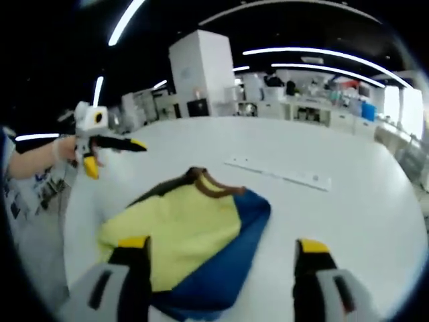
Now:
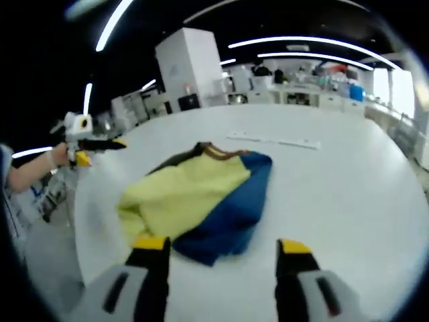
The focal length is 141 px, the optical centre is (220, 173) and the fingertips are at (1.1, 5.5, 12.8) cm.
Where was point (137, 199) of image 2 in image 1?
[113, 239]
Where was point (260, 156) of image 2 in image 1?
[257, 200]
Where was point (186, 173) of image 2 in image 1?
[171, 210]
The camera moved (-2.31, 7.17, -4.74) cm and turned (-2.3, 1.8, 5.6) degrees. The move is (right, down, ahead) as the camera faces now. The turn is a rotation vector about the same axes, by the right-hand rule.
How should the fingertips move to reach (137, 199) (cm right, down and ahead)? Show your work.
In image 1: (113, 239)
Lens distortion: too large to triangulate
Depth ~ 20.4 cm
Right of the camera ~ -14.0 cm
Down from the camera ~ 4.5 cm
From the fingertips = (right, down, depth) - fingertips = (-14.0, 4.5, 20.4) - (1.1, 5.5, 12.8) = (-15.1, -1.0, 7.6) cm
Between the fingers? no
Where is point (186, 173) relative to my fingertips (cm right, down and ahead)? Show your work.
In image 1: (171, 210)
Lens distortion: small
Corrected for the turn = (171, 210) rotated by (2.3, -1.8, -5.6) degrees = (170, 209)
Shift in y = 209 - 173 = 36 px
Pixels from centre = 209 - 173 = 36 px
Depth = (focal length * move down - pixels from centre * move ahead) / shift = (141 * 7.17 - 36 * (-4.74)) / 36 = (1010.97 - (-170.64)) / 36 = 1181.61 / 36 = 32.8 cm
Right of the camera = (x - centre x) * depth / focal length = (186 - 220) * 32.8 / 141 = -7.9 cm
Down from the camera = (y - centre y) * depth / focal length = (173 - 173) * 32.8 / 141 = 0.0 cm
From the fingertips = (right, down, depth) - fingertips = (-7.9, 0.0, 32.8) - (1.1, 5.5, 12.8) = (-9.0, -5.5, 20.0) cm
Between the fingers? no
